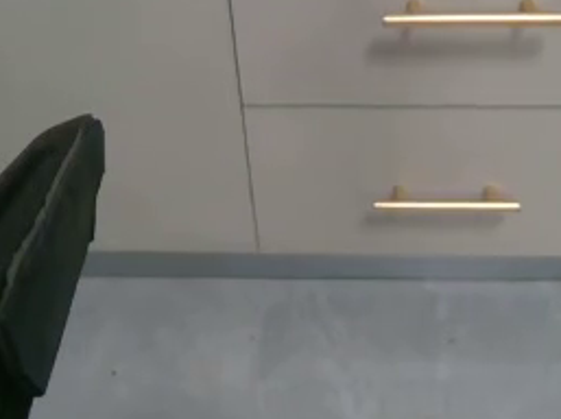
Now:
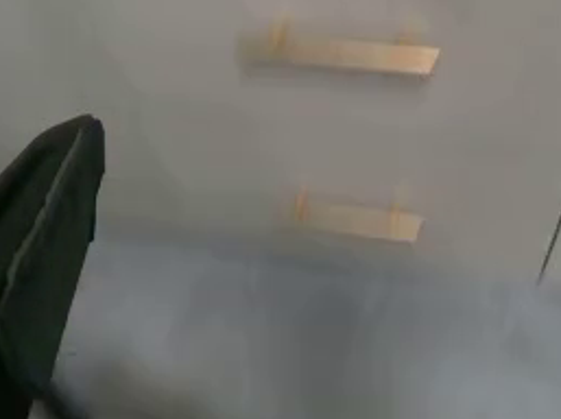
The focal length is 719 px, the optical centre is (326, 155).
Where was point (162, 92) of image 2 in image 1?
[282, 93]
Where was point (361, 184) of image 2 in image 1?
[459, 170]
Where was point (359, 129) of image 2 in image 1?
[469, 108]
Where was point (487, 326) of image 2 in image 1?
out of view
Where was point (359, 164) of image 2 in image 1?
[461, 148]
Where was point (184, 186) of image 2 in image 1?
[278, 202]
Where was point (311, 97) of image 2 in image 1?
[429, 79]
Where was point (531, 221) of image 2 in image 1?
out of view
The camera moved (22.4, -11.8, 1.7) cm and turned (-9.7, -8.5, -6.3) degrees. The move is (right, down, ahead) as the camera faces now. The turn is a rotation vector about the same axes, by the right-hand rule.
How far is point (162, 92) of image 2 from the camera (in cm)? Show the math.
Match in image 1: (282, 93)
Lens distortion: small
With the camera's turn undone = (282, 93) rotated by (9.7, 8.5, 6.3) degrees = (403, -32)
Disparity in x = 403 - 162 = 241 px
Pixels from centre = 403 - 326 = 77 px
Depth = (focal length * move right - pixels from centre * move ahead) / disparity = (719 * 22.4 - 77 * 1.7) / 241 = (16105.6 - 130.9) / 241 = 15974.7 / 241 = 66.3 cm
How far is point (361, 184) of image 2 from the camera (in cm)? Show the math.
Match in image 1: (459, 170)
Lens distortion: small
With the camera's turn undone = (459, 170) rotated by (9.7, 8.5, 6.3) degrees = (579, 67)
Disparity in x = 579 - 361 = 218 px
Pixels from centre = 579 - 326 = 253 px
Depth = (focal length * move right - pixels from centre * move ahead) / disparity = (719 * 22.4 - 253 * 1.7) / 218 = (16105.6 - 430.1) / 218 = 15675.5 / 218 = 71.9 cm
